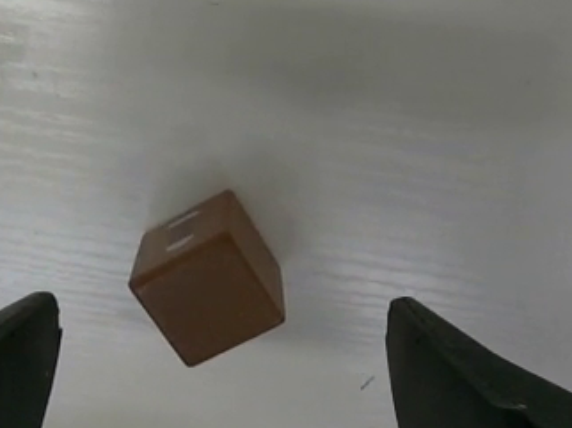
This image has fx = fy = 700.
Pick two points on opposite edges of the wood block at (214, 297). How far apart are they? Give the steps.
Actual size ≈ 3.8 cm
Opposite edges: (174, 219), (239, 343)
Apparent size = √((239 - 174)² + (343 - 219)²) = 140 px
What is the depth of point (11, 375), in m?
0.121
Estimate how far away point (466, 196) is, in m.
0.196
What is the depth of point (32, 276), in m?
0.205
